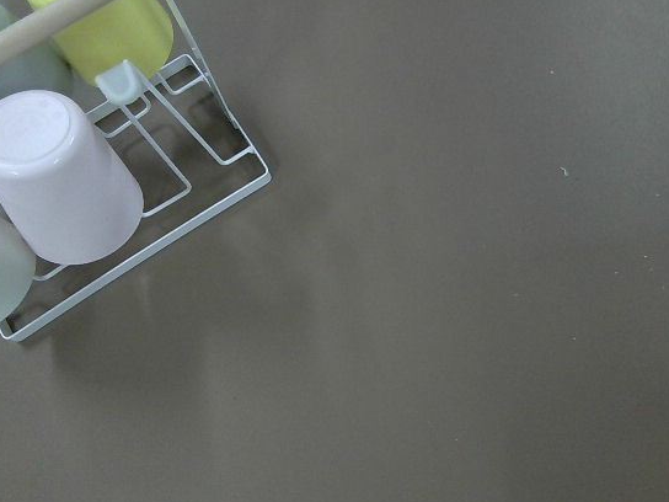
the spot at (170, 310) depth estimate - 16.7 inches
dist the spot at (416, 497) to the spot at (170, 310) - 8.5 inches
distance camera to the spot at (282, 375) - 16.0 inches
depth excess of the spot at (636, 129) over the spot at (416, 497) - 2.4 inches
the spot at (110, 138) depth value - 18.3 inches
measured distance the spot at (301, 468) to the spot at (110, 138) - 11.7 inches
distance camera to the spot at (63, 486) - 15.6 inches
